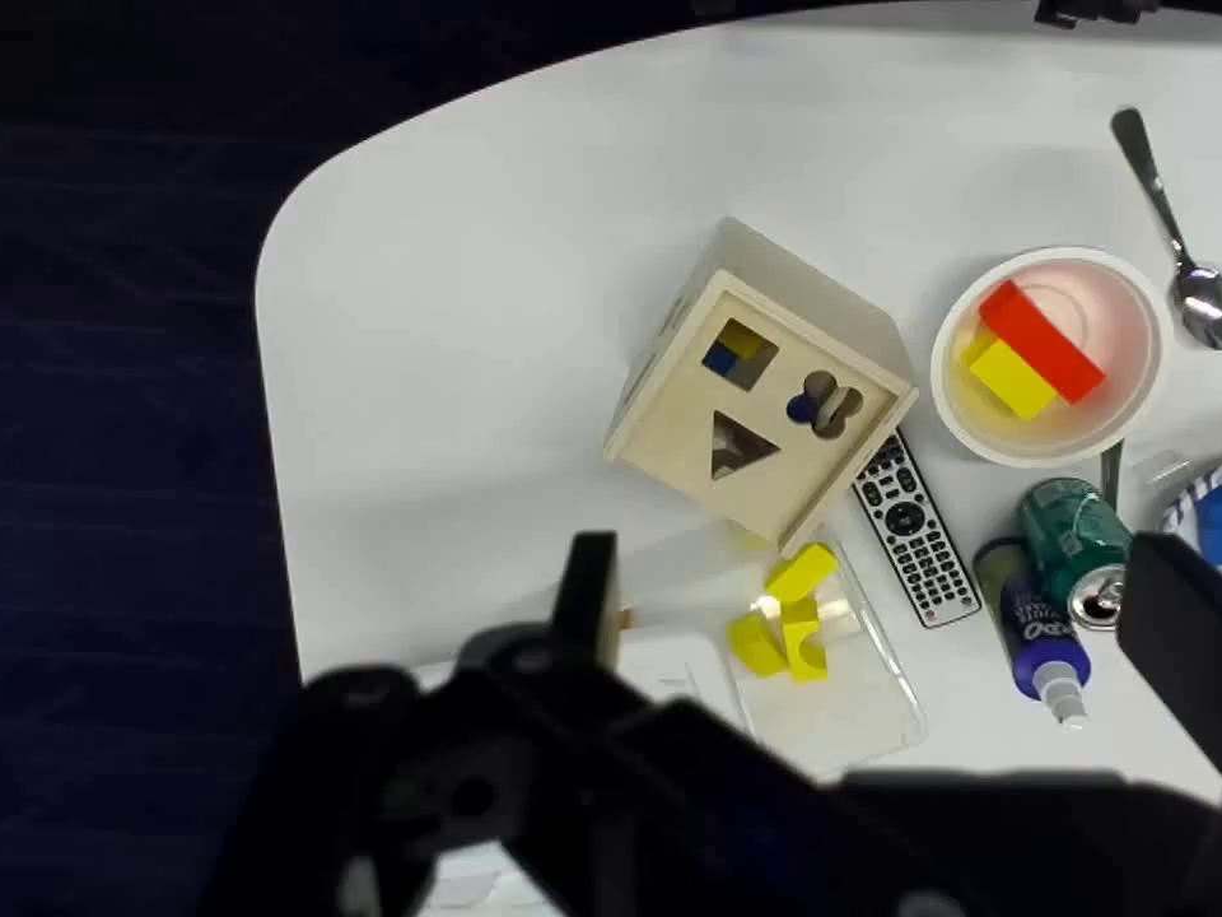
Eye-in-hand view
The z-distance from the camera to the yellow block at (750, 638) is seven hundred sixty-two millimetres.
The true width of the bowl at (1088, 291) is one hundred sixty-one millimetres.
